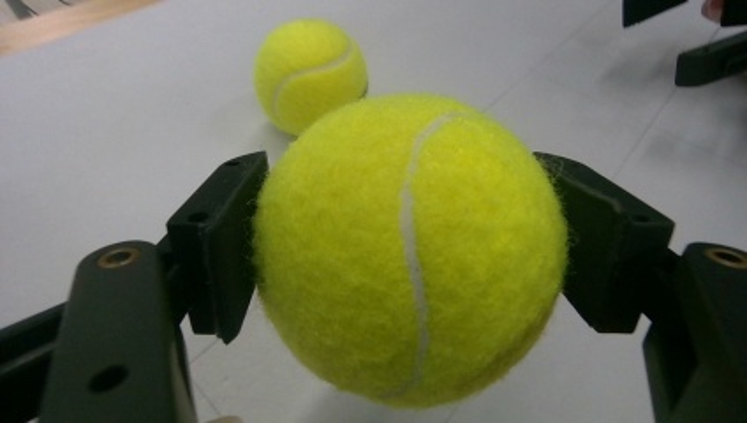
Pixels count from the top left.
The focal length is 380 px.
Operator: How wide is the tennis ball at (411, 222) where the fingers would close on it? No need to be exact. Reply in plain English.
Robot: About 66 millimetres across.
